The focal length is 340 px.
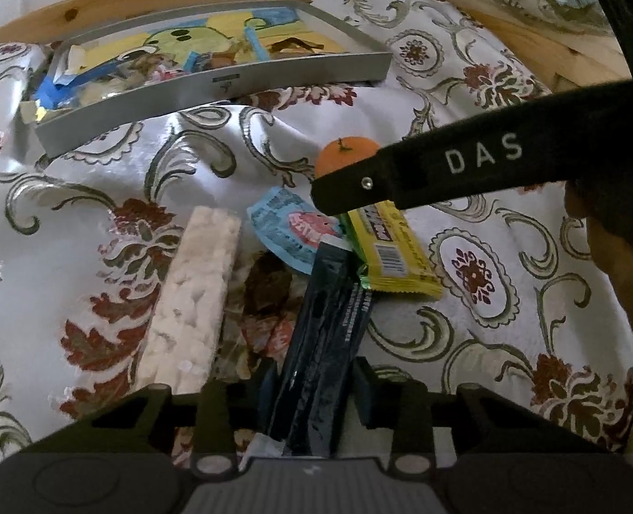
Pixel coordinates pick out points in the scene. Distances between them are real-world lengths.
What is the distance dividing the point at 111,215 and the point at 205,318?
10.4 cm

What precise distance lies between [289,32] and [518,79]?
0.992 feet

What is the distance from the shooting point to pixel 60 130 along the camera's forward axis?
0.201 meters

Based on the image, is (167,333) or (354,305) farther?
(354,305)

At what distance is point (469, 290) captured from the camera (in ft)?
0.699

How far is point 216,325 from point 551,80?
0.591m

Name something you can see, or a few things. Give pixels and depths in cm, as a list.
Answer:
- tray [220, 89]: 25.9 cm
- dark packet [323, 356]: 15.0 cm

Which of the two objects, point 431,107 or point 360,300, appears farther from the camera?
point 431,107

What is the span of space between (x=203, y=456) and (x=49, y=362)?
0.494 feet

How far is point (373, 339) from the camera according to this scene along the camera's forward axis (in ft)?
0.600

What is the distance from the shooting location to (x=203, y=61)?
27.0 cm

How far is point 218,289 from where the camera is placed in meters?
0.174

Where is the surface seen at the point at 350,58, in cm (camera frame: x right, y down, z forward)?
(3.4, -19.8, 29.3)

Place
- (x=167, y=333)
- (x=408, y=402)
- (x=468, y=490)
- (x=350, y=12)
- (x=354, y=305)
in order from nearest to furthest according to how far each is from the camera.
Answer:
(x=468, y=490), (x=408, y=402), (x=167, y=333), (x=354, y=305), (x=350, y=12)

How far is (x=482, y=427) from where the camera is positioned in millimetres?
67

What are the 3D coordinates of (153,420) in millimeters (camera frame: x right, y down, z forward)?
(-41, 40, 70)

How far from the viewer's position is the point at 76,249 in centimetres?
18.0

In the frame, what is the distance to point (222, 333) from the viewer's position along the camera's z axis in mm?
174
